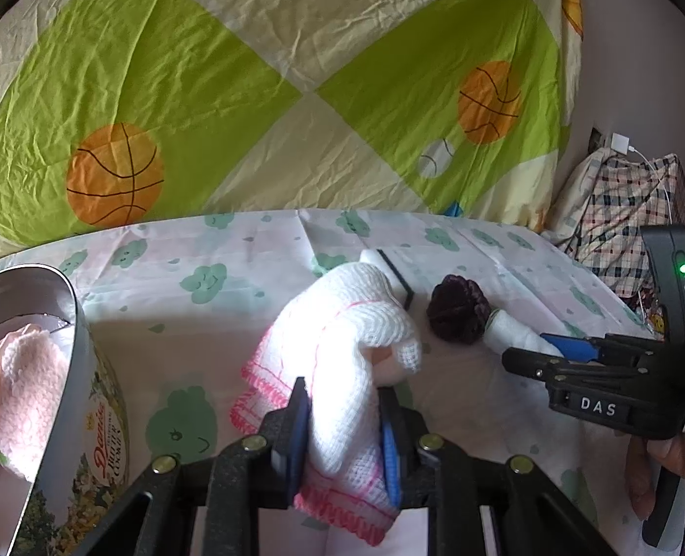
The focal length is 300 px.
Relative to the camera, the basketball-print quilt at 253,98 sits at a depth of thirty centimetres.
Between the surface at 495,483 and the surface at 86,363, the one that lies farther from the camera is the surface at 86,363.
The 3D distance between the surface at 354,270 and the surface at 86,363 comes to fourteen centimetres.
From where the picture was taken, the surface at 354,88 is about thirty-three centimetres away.
The distance between the lens and the surface at 354,270 is thirteen centimetres.
From the lens, the surface at 548,412 is about seventeen centimetres away.
